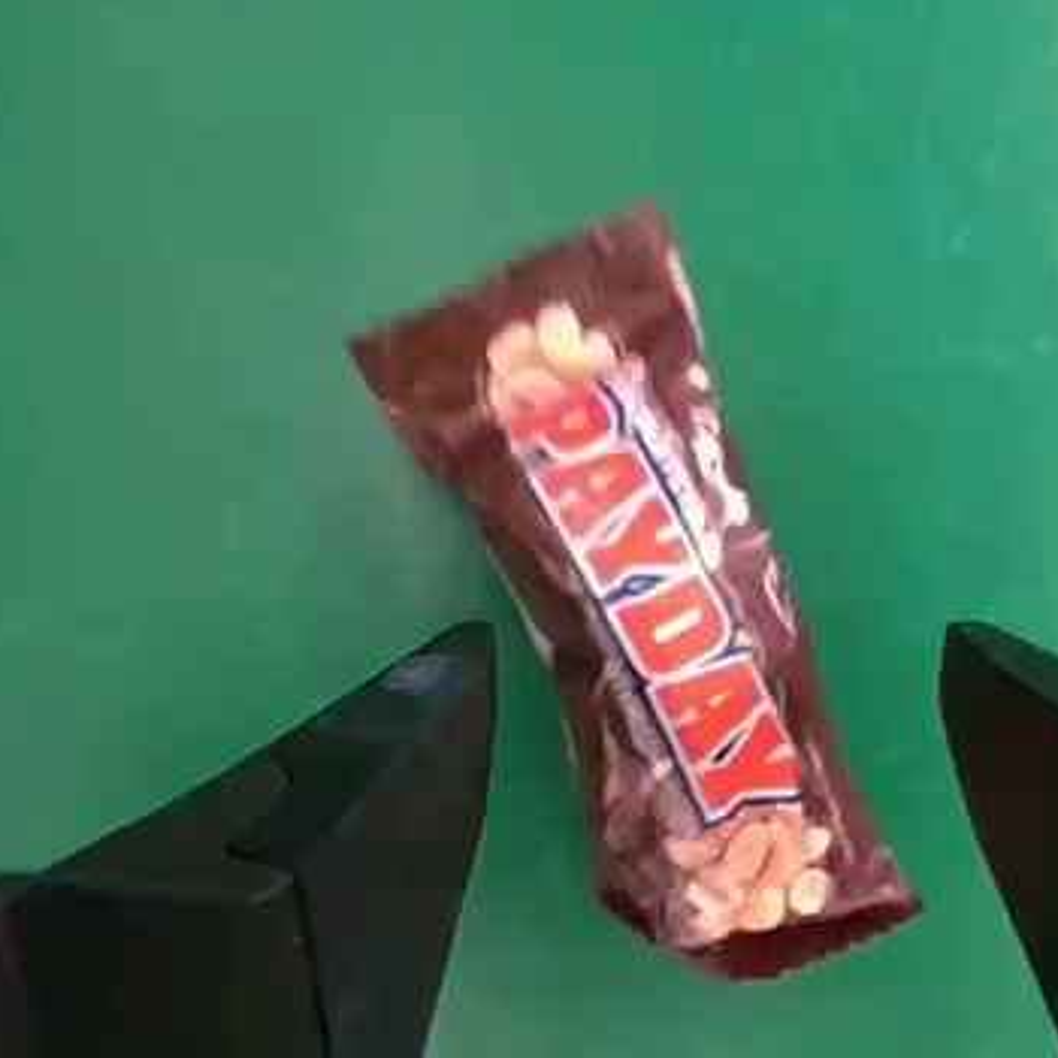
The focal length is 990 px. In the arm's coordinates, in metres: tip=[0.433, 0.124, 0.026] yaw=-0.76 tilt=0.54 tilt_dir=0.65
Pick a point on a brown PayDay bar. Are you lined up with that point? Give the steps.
Brown PayDay bar: pixel (651, 642)
Going straight down, the gripper lands at: (740, 678)
Offset right in the image ≈ -0.011 m
Offset up in the image ≈ 0.004 m
Image right, in the arm's axes = (cos(yaw), sin(yaw)) = (cos(-0.76), sin(-0.76)) = (0.725, -0.689)
Image up, in the arm's axes = (-sin(yaw), cos(yaw)) = (0.689, 0.725)
Move = offset right * image right + offset up * image up = -0.011 * (0.725, -0.689) + 0.004 * (0.689, 0.725) = (-0.005, 0.010) m
New position = tip + move = (0.433, 0.124) + (-0.005, 0.010) = (0.428, 0.134) m
Length of the move = sqrt((-0.005)^2 + 0.010^2) = 0.011 m
Lined up (within 0.02 m)? 0.011 < 0.02, so yes
